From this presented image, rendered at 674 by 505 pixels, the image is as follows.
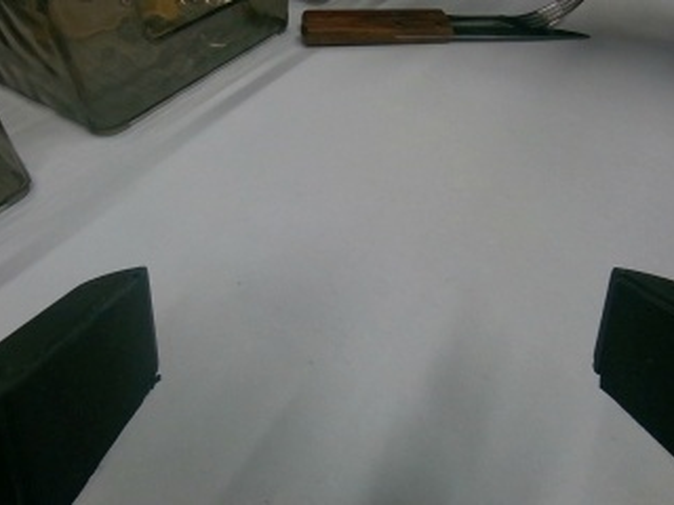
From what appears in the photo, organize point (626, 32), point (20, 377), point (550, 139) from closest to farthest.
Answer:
point (20, 377)
point (550, 139)
point (626, 32)

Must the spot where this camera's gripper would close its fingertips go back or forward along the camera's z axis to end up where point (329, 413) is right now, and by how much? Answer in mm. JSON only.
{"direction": "forward", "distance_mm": 25}

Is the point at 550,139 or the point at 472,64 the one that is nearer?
the point at 550,139

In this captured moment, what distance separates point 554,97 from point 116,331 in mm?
276

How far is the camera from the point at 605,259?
189 millimetres

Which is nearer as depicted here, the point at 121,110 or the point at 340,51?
the point at 121,110

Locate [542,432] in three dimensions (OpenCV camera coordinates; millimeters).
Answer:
(63, 55, 140)

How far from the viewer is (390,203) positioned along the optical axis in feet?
0.652

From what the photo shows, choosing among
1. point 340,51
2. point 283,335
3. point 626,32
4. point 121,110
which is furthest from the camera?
point 626,32

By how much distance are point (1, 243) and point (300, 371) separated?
0.398 ft

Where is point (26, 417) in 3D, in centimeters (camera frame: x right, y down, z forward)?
(-3.8, 2.0, 5.5)

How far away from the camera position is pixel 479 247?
0.187 metres

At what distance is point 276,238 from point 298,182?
0.112 feet

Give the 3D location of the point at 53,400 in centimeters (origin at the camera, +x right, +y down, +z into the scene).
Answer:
(-3.8, 2.0, 6.0)

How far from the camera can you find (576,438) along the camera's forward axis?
14.0 cm

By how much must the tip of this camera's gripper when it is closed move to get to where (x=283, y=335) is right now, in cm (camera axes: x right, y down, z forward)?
(-2.7, 2.0, 4.0)

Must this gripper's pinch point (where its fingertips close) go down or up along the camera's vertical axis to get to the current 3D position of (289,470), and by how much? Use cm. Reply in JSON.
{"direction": "down", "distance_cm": 5.3}

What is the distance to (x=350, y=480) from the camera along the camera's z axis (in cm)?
12.7

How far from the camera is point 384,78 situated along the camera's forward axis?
264 mm

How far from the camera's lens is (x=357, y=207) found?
0.642 feet

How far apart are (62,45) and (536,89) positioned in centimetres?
24.7

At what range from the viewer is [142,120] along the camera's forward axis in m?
0.219

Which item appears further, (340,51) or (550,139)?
(340,51)

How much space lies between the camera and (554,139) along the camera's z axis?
241 millimetres

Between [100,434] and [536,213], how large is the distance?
0.189 m

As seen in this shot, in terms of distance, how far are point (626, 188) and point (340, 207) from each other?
0.142 metres

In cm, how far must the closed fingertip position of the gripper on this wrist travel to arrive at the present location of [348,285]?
5.6
